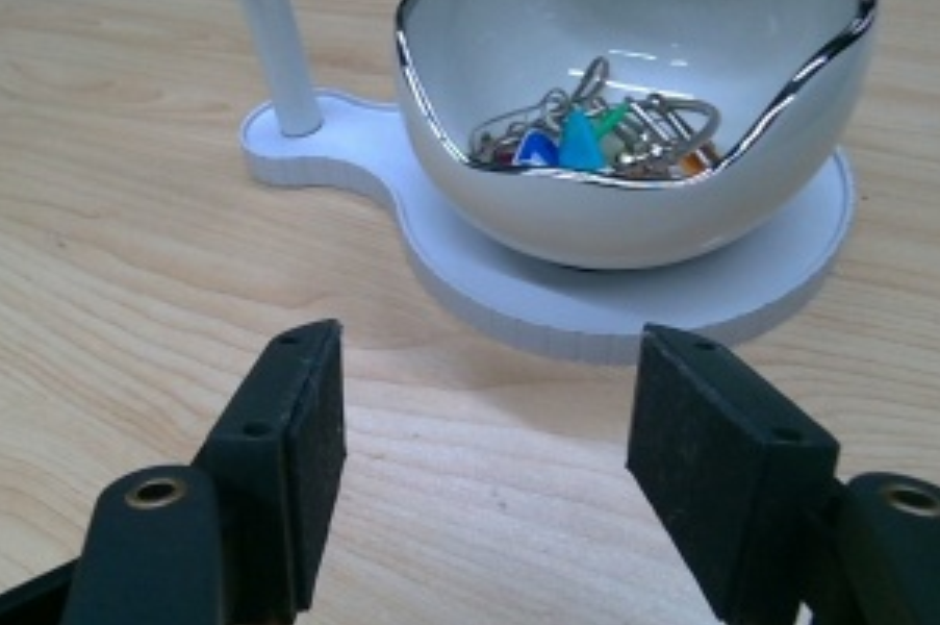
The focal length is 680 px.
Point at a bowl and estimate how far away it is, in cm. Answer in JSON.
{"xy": [716, 64], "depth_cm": 24.2}
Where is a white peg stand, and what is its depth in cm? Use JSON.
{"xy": [563, 314], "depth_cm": 22.1}
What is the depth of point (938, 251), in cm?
23.3
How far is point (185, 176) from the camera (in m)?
0.326
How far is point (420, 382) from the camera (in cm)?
22.9
